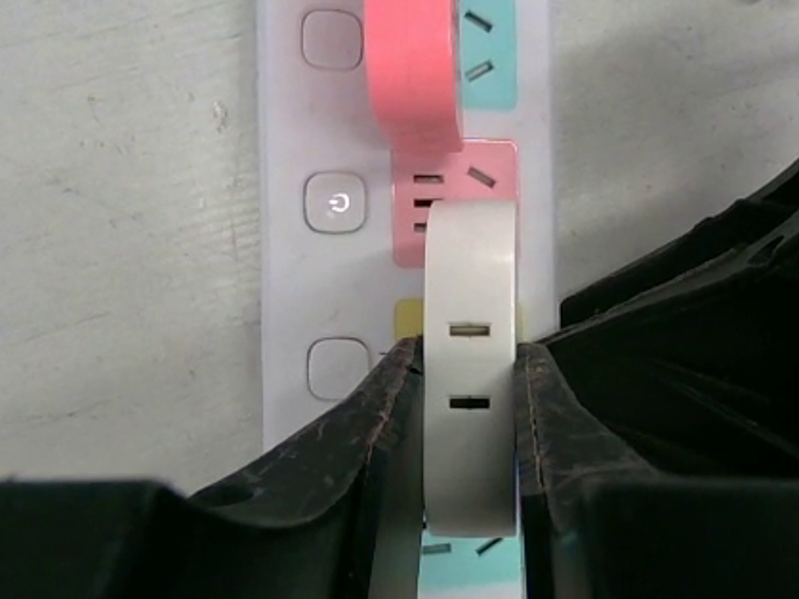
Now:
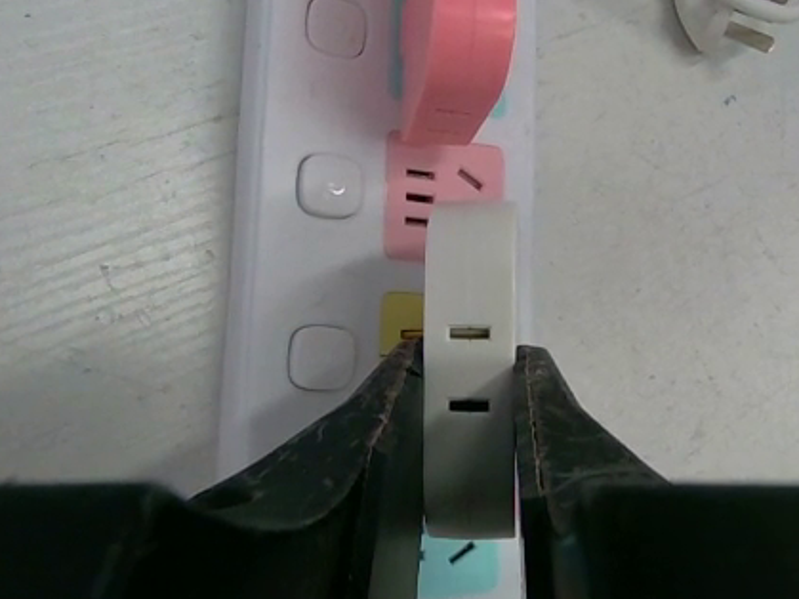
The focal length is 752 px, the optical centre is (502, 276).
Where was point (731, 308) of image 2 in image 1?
hidden
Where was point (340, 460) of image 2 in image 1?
on the gripper
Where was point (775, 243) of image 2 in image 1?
out of view
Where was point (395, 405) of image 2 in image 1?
on the gripper
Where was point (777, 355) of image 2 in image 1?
out of view
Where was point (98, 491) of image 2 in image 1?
on the gripper
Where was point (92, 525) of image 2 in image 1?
on the gripper
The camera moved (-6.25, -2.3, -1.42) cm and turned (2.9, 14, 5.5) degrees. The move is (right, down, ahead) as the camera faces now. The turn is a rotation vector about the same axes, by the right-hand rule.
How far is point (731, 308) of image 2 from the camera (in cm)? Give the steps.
In image 1: hidden, so can't triangulate
Depth ≈ 28.3 cm
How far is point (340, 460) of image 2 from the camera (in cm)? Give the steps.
In image 1: it moves with the camera, so can't triangulate
Depth ≈ 8.7 cm
